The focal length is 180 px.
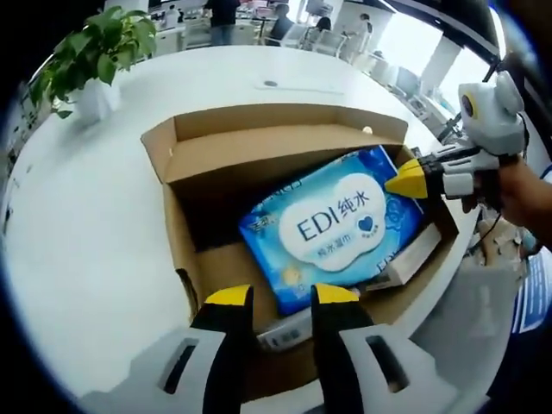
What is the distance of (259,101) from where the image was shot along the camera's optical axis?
34.2cm

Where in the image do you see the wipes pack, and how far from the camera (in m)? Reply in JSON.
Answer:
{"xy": [333, 224], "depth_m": 0.160}

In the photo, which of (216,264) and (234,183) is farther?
(216,264)

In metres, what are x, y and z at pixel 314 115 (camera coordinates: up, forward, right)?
(0.164, 0.299, 0.057)

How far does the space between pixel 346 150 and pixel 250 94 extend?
0.988ft

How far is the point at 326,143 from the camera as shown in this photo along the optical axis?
0.178 metres

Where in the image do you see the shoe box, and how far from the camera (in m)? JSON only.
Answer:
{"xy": [259, 164], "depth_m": 0.141}

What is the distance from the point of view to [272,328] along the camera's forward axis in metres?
0.131

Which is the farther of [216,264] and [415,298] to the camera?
[216,264]

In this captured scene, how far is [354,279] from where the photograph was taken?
0.151 m

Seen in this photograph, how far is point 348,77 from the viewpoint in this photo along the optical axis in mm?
621

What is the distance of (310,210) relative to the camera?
0.163m

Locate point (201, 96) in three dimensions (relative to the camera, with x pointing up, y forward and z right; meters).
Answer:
(0.244, 0.324, -0.183)

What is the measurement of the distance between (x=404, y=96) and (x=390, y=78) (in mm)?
2273

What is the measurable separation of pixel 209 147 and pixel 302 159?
0.324 feet

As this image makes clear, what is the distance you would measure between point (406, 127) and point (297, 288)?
264 mm

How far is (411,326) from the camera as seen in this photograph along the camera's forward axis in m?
0.169

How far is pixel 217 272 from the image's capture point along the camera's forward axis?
167mm

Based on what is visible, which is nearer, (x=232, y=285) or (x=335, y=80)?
(x=232, y=285)
